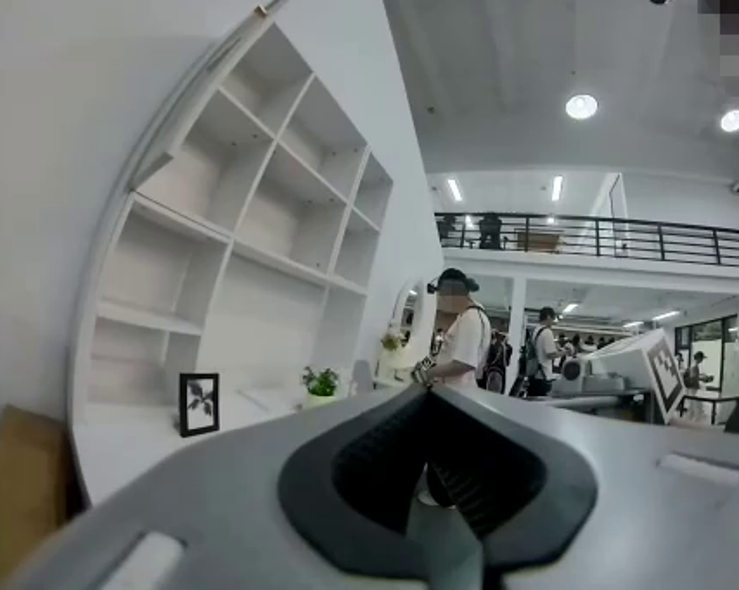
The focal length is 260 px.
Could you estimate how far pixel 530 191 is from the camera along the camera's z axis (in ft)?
16.159

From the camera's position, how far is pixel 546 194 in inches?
189.05

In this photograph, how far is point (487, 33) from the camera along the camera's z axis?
2762 millimetres

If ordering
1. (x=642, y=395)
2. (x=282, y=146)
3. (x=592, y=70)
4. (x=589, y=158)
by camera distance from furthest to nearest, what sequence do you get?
(x=589, y=158) > (x=592, y=70) > (x=282, y=146) > (x=642, y=395)

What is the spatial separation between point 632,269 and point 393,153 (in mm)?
4539

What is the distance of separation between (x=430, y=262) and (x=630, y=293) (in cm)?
425.4

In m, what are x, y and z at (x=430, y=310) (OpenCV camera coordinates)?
(0.647, 0.177, 2.783)

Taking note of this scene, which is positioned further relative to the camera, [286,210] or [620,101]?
[620,101]

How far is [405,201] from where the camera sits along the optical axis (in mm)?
2074

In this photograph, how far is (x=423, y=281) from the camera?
2471 millimetres

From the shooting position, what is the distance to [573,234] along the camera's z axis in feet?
12.653

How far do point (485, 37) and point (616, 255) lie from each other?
15.231 ft

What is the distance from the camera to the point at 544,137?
13.038ft

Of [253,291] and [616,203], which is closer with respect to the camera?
[253,291]

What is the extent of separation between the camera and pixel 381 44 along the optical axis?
4.496 ft

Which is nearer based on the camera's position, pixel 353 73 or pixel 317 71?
pixel 317 71

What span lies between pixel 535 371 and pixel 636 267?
2.945 m

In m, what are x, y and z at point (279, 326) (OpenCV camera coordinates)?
(-0.394, 0.139, 1.161)

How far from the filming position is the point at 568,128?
143.51 inches

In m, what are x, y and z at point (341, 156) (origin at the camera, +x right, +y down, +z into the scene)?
(-0.151, -0.648, 1.146)

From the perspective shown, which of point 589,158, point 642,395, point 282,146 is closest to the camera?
point 642,395

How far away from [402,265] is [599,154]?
522.4 centimetres

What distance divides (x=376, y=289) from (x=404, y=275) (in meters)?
0.451
